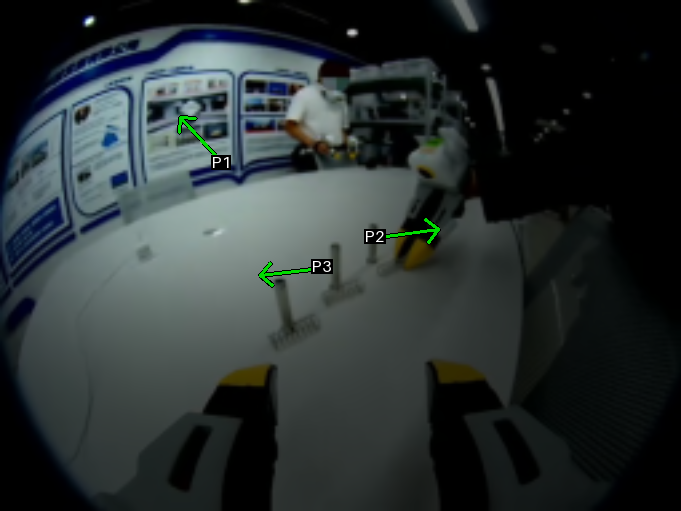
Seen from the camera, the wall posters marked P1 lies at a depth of one hundred twenty-eight centimetres.
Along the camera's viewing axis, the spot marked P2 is twenty-nine centimetres out.
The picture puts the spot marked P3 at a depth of thirty-one centimetres.
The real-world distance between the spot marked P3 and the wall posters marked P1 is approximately two hundred eleven centimetres.
